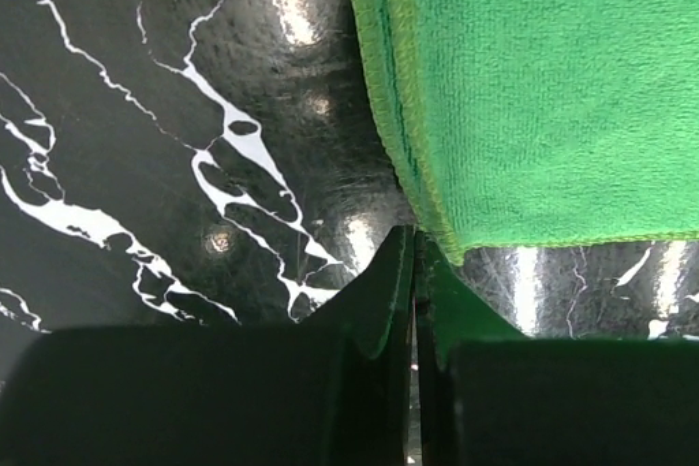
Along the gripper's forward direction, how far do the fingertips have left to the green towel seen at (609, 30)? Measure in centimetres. ~2.1 centimetres.
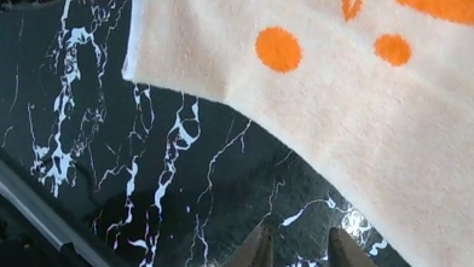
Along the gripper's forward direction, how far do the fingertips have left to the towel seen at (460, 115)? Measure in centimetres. ~8.1 centimetres.
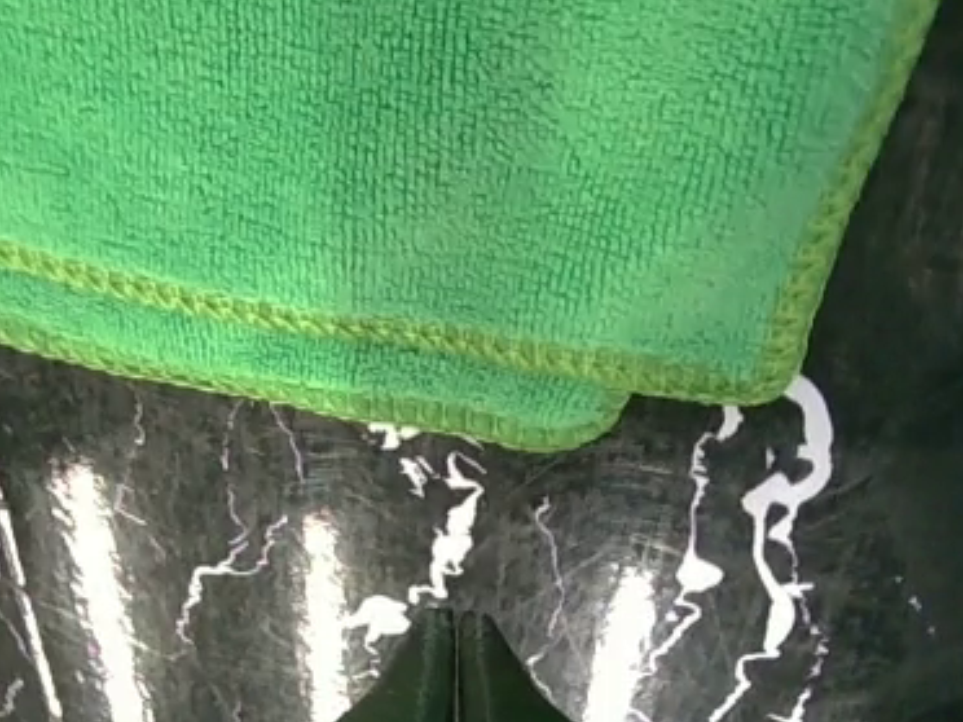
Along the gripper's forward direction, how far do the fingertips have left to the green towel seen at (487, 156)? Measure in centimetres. ~3.1 centimetres.
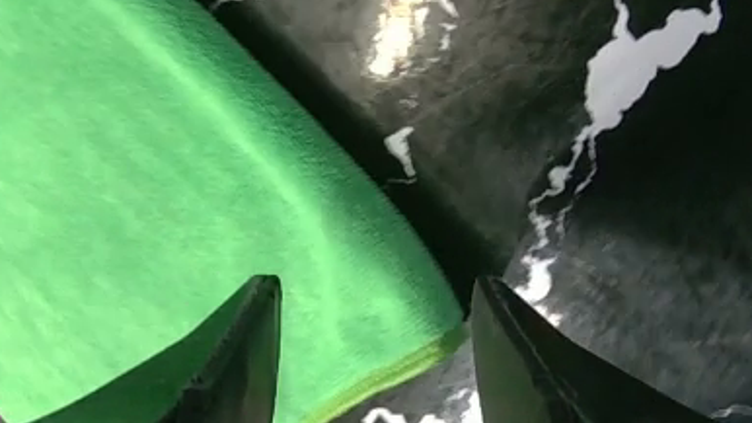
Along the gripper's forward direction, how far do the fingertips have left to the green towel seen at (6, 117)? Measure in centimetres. ~8.0 centimetres.
